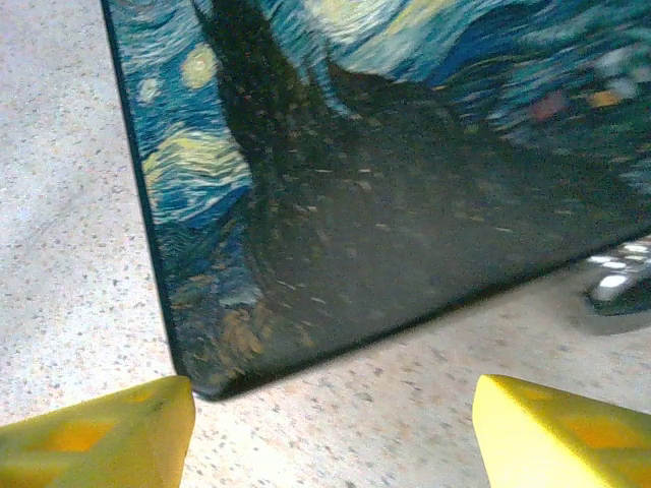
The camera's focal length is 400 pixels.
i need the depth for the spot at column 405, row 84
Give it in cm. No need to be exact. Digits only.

10

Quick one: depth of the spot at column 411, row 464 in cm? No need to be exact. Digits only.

16

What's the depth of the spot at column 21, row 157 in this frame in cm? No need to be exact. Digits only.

31

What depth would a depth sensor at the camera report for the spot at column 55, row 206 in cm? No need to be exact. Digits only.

28

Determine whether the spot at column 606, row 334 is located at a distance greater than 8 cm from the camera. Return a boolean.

True

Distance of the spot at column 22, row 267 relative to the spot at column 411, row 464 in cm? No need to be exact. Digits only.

29

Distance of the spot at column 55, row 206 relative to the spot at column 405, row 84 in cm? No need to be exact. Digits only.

28

